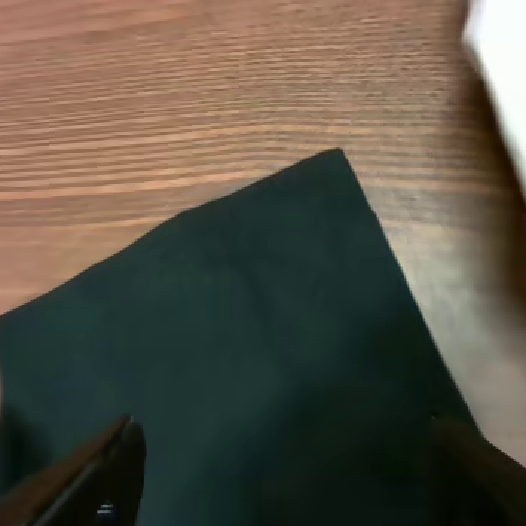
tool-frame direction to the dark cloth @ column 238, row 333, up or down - Down.
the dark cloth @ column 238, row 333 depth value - 6.9 inches.
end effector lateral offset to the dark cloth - Left: 0.6 inches.
